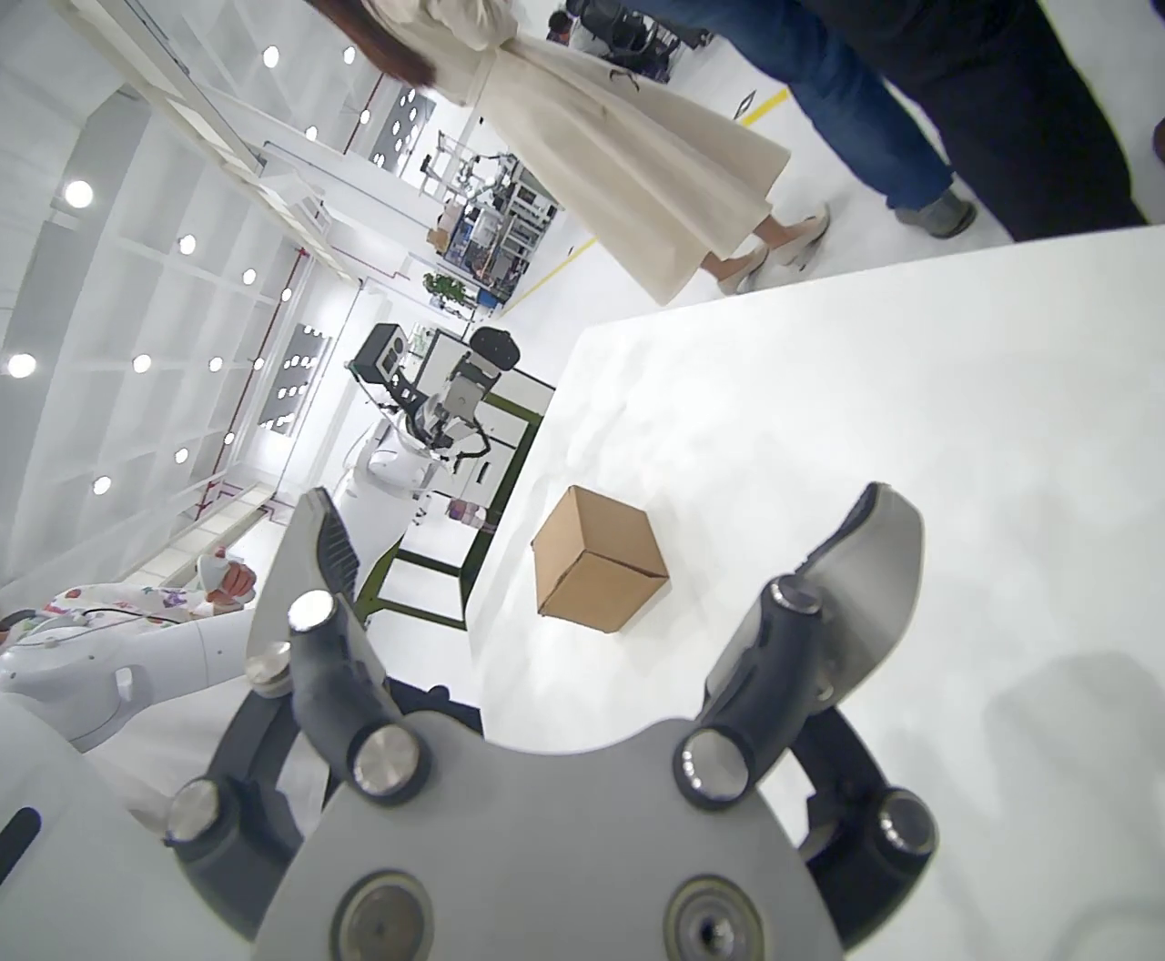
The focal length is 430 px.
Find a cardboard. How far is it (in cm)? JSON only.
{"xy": [596, 551], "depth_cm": 34.4}
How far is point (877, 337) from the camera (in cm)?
26.3
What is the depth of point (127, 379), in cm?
461.9
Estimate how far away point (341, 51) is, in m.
5.140
